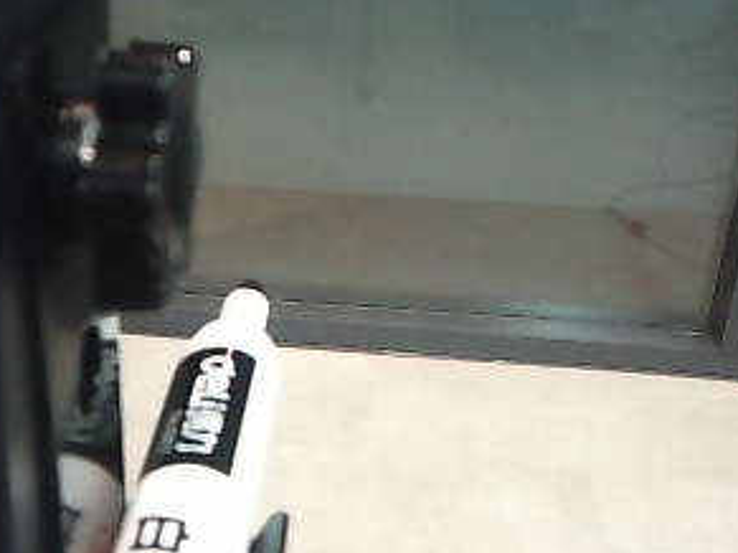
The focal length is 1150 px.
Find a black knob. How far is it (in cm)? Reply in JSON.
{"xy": [140, 156], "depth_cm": 8.7}
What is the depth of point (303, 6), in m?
1.665
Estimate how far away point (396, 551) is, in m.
1.479
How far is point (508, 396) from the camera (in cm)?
184.6
